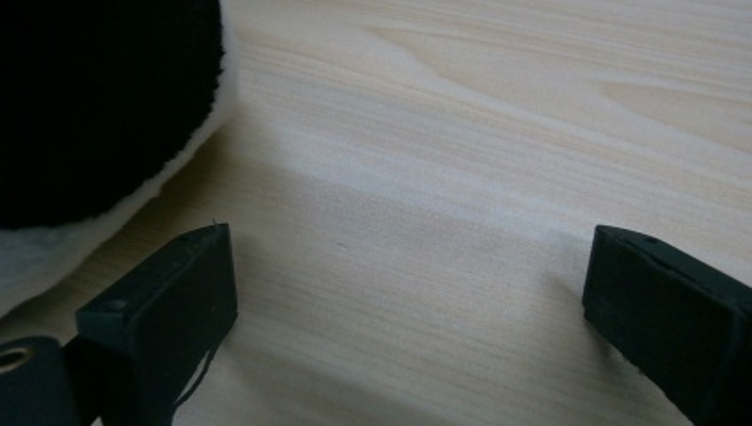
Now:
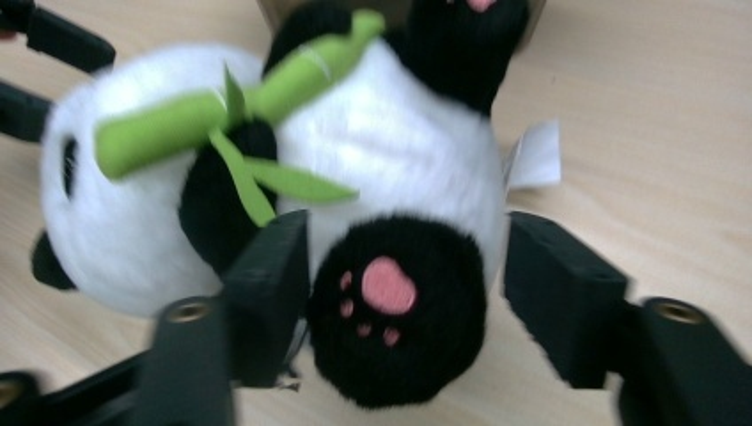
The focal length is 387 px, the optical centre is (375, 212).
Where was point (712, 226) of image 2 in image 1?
[584, 77]
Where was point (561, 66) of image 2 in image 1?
out of view
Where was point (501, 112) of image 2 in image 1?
out of view
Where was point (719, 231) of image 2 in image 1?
[594, 83]
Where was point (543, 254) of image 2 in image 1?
on the gripper
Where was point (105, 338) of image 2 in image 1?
out of view
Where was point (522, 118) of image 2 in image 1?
out of view
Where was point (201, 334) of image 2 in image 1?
on the gripper
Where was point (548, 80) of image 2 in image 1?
out of view
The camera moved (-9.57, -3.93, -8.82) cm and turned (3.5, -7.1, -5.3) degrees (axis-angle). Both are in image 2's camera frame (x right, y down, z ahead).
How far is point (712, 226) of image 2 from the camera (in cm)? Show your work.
In image 1: (584, 77)
Lens distortion: small
Without the rotation = (584, 77) rotated by (-3.5, 7.1, 5.3) degrees = (658, 116)
Disparity in y = 116 − 226 = -110 px
Pixels from centre = 116 − 212 = -96 px
Depth = (focal length × move down − pixels from centre × move ahead) / disparity = (387 × (-3.93) − (-96) × (-8.82)) / (-110) = (-1520.91 − 846.72) / (-110) = -2367.63 / (-110) = 21.5 cm
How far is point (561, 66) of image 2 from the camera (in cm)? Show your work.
In image 1: out of view, so can't triangulate
Depth by eye ≈ 29.0 cm
